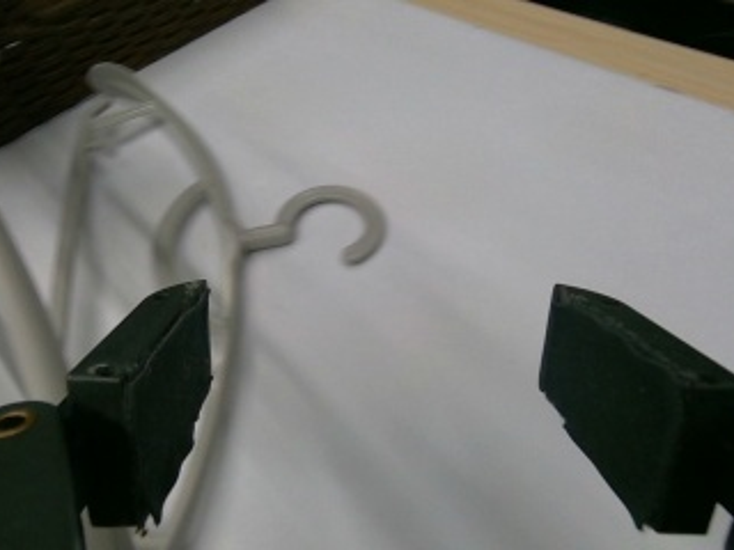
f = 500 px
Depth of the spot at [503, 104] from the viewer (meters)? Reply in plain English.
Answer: Looks like 0.354 m.
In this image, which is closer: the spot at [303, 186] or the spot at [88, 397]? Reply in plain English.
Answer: The spot at [88, 397] is in front.
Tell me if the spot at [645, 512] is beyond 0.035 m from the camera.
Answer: yes
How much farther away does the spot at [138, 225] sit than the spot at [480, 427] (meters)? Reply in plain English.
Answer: 0.081 m, approximately.
